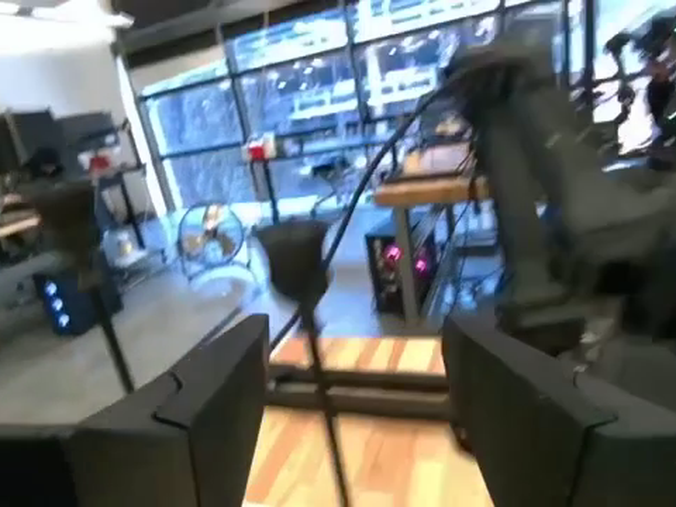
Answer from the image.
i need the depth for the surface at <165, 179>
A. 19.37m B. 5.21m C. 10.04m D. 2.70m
B.
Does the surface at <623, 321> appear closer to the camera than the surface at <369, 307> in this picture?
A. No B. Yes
B.
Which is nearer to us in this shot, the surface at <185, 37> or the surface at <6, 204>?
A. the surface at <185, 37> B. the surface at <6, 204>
B.
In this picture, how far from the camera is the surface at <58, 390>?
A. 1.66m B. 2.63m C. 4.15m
B.
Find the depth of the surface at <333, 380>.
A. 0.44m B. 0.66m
B.
